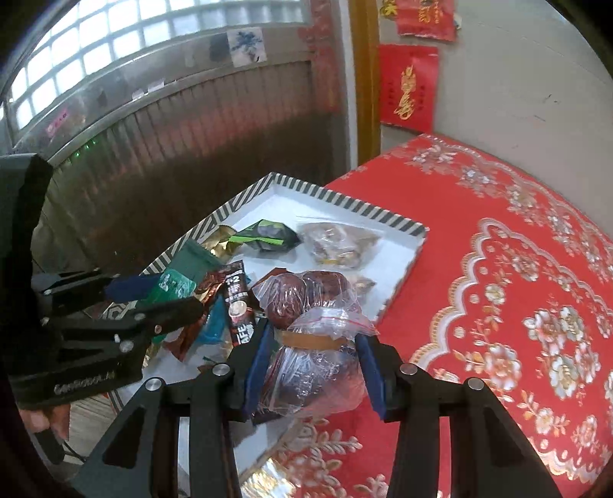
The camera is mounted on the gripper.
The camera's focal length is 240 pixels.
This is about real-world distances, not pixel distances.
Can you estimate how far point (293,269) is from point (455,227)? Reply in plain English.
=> The vector from point (455,227) to point (293,269) has a length of 22 cm.
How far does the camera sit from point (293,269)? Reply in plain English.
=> Point (293,269) is at a depth of 24 cm.
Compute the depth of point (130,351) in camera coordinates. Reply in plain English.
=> Along the camera's viewing axis, point (130,351) is 7 cm out.
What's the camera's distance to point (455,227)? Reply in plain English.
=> The camera sees point (455,227) at a depth of 27 cm.
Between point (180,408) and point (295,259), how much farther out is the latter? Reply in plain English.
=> Depth-wise, point (295,259) exceeds point (180,408) by 19 cm.
